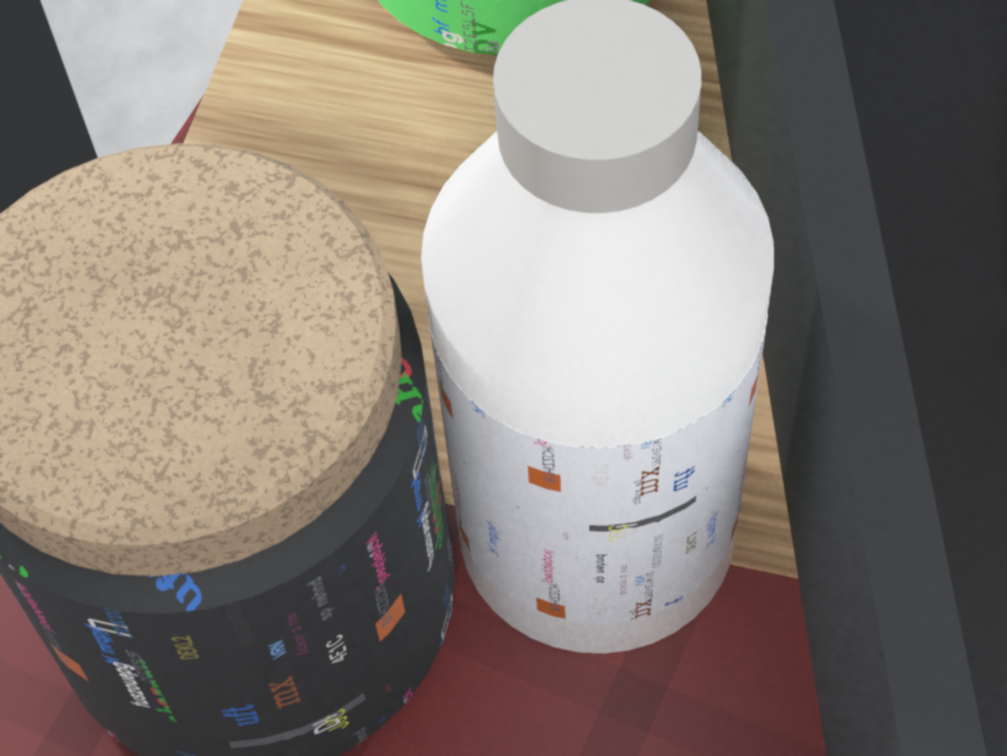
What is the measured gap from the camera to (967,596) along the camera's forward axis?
391 millimetres

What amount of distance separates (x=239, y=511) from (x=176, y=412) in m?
0.020

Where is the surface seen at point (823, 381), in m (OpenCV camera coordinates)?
(0.057, 0.001, 0.347)

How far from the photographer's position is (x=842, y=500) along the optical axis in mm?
337

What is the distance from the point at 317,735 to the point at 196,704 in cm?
3.2

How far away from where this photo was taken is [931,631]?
31.1cm

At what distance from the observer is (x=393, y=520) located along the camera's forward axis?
0.324 metres

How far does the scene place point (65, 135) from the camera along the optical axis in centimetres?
103.3

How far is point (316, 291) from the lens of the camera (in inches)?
12.28

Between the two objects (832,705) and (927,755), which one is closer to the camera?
(927,755)

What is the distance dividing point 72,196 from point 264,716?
0.324ft

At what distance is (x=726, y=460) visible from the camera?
0.343 m

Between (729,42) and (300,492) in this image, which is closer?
(300,492)

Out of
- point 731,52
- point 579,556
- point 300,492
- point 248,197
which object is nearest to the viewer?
point 300,492

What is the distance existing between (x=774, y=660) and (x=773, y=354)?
65 millimetres

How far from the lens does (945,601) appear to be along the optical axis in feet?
1.028

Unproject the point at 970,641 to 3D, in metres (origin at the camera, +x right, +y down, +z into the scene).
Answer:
(0.093, 0.052, 0.386)

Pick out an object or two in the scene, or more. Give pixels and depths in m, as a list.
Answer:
- jar [217,455]: 0.298 m
